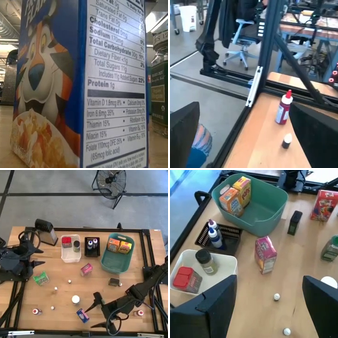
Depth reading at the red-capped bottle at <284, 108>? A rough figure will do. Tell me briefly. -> The red-capped bottle at <284, 108> has a depth from the camera of 18 inches.
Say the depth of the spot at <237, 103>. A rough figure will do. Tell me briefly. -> The camera is separated from the spot at <237, 103> by 70 inches.
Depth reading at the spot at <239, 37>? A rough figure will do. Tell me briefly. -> Measured from the camera, the spot at <239, 37> is 78 inches away.
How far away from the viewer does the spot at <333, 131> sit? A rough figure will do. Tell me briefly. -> The camera is separated from the spot at <333, 131> by 3 inches.
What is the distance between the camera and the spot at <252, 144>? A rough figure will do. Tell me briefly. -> The z-distance from the camera to the spot at <252, 144> is 16 inches.
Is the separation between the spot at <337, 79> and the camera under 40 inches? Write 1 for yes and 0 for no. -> 0
